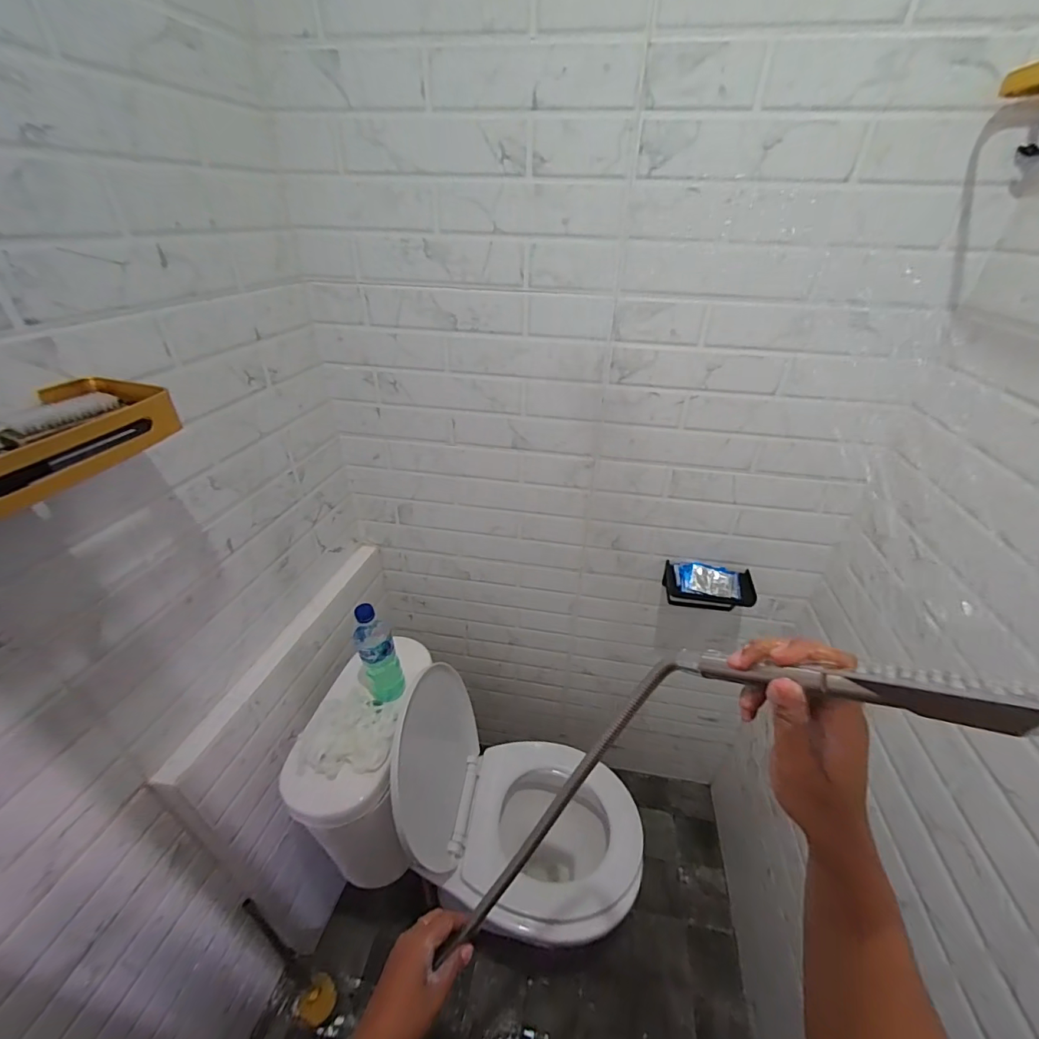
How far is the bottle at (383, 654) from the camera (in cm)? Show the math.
Endpoints: (361, 603), (390, 702)
Real span ≈ 19.0 cm
Apparent span = √((390 − 361)² + (702 − 603)²) = 103 px
Focal length ≈ 450 px
Distance from the camera = focal length × real span / apparent span = 450 × 19.0 / 103 = 83.0 cm
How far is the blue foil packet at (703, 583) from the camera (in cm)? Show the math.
Endpoints: (674, 574), (740, 585)
Real span ≈ 14.2 cm
Apparent span = √((740 − 674)² + (585 − 574)²) = 67 px
Distance from the camera = focal length × real span / apparent span = 450 × 14.2 / 67 = 95.4 cm
